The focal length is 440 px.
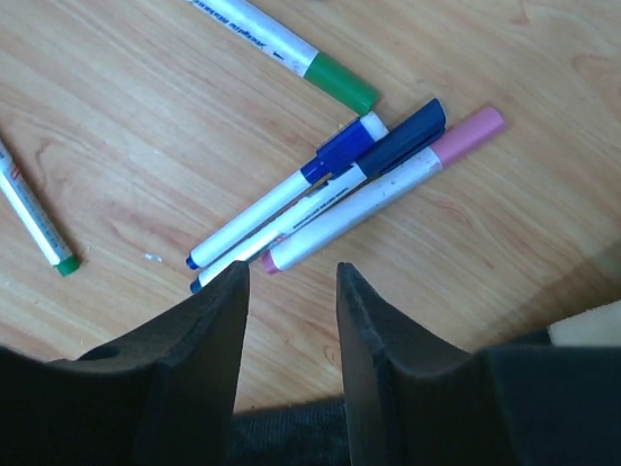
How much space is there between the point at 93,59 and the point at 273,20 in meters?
0.081

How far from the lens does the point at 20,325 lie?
23.3cm

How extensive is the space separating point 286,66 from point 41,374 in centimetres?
16.9

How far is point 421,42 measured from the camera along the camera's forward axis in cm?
17.8

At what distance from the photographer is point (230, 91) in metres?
0.188

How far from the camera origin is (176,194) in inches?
8.07

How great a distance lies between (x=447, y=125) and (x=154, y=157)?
13.2cm

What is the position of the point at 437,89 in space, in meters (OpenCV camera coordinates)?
(0.054, -0.061, 0.184)

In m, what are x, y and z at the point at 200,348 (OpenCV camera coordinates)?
(-0.020, 0.021, 0.080)

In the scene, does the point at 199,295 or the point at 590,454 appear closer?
the point at 590,454

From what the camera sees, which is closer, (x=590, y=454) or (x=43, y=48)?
(x=590, y=454)

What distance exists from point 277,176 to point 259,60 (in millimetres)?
51

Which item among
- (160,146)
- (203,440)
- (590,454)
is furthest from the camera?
(160,146)

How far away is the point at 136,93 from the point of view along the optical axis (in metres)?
0.190

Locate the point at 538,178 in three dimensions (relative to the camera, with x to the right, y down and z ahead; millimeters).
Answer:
(103, -25, 195)

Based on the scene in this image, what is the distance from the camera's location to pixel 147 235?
213mm

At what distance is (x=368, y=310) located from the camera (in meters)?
0.100

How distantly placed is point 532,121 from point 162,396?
0.187 metres

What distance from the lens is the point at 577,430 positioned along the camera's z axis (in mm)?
31

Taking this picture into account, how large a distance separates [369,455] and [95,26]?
195 millimetres

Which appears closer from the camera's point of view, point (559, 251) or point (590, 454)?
point (590, 454)

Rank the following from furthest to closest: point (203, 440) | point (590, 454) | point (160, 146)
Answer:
point (160, 146)
point (203, 440)
point (590, 454)

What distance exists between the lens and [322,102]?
0.618 feet
